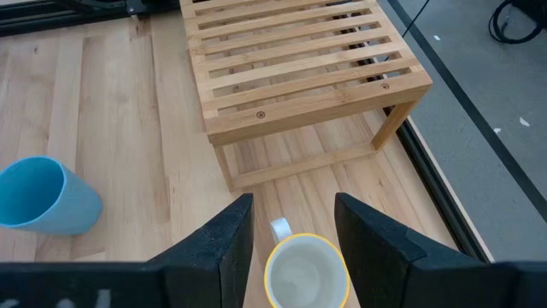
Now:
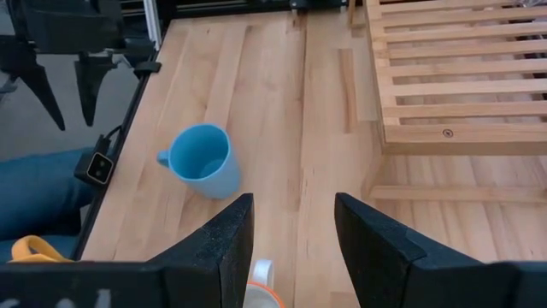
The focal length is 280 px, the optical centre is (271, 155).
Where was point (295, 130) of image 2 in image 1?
[154, 139]
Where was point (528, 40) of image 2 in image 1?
[317, 22]
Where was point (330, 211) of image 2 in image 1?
[201, 211]
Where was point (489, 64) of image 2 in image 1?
[289, 47]
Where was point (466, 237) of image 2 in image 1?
[322, 199]
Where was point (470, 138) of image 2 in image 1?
[280, 115]
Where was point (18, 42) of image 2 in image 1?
moved
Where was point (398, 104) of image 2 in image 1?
[216, 97]
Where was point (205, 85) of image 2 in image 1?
[42, 111]
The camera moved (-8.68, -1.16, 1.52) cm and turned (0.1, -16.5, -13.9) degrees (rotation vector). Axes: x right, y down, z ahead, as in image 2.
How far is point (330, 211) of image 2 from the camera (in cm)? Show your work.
In image 1: (201, 211)
Lens distortion: small
Corrected for the turn = (201, 211) rotated by (-0.1, 16.5, 13.9) degrees = (271, 201)
Parallax in x = 271 - 330 = -59 px
Pixels from centre = 271 - 271 = 0 px
Depth = (focal length × move right - pixels from centre × move ahead) / parallax = (280 × (-8.68) - 0 × 1.52) / (-59) = (-2430.4 - 0) / (-59) = -2430.4 / (-59) = 41.2 cm
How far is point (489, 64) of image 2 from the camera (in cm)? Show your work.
In image 1: (289, 47)
Lens distortion: small
Corrected for the turn = (289, 47) rotated by (-0.1, 16.5, 13.9) degrees = (401, 58)
Parallax in x = 401 - 489 = -88 px
Pixels from centre = 401 - 271 = 130 px
Depth = (focal length × move right - pixels from centre × move ahead) / parallax = (280 × (-8.68) - 130 × 1.52) / (-88) = (-2430.4 - 197.6) / (-88) = -2628 / (-88) = 29.9 cm
